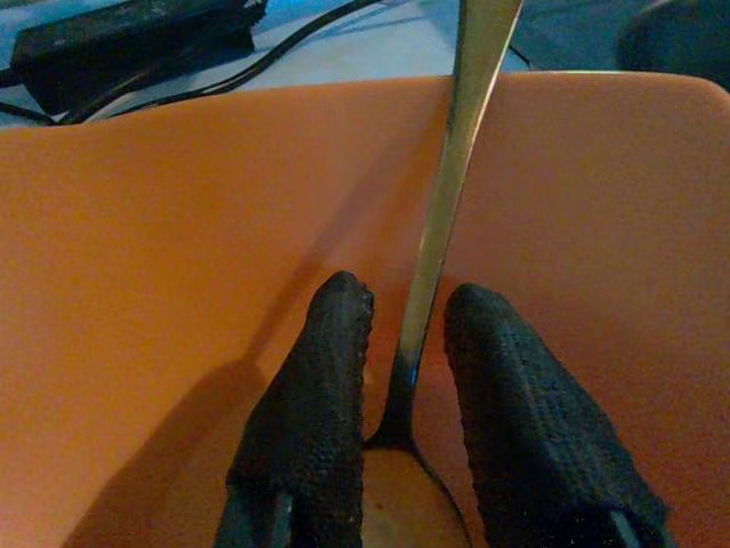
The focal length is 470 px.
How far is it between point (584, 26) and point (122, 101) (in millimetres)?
296

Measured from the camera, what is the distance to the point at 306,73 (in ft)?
0.936

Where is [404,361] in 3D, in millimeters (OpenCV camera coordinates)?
(8, 19, 104)

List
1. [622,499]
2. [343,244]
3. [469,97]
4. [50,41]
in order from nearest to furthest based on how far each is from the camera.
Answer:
1. [622,499]
2. [469,97]
3. [343,244]
4. [50,41]

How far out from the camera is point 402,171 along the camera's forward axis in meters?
0.111

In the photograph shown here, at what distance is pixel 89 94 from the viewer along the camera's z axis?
279 millimetres

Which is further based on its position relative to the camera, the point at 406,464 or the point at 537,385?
the point at 406,464

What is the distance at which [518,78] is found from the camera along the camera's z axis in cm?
10.0

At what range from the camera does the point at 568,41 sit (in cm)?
28.1

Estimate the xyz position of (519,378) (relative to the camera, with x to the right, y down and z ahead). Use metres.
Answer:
(0.022, 0.015, 0.068)

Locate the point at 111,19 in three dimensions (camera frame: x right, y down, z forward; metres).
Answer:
(-0.158, -0.159, 0.282)

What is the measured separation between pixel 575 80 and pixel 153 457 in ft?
0.447

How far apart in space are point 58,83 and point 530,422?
322 mm

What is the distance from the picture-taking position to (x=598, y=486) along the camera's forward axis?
0.179 feet

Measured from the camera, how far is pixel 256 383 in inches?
4.97

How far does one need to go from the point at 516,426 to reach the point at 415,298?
0.141 feet

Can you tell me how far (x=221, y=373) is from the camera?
0.411 feet

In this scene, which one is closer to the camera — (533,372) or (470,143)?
(533,372)

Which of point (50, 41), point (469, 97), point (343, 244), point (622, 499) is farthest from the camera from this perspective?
point (50, 41)

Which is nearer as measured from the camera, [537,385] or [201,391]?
[537,385]

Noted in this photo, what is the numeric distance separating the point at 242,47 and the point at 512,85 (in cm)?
24.9

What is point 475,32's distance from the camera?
88 mm
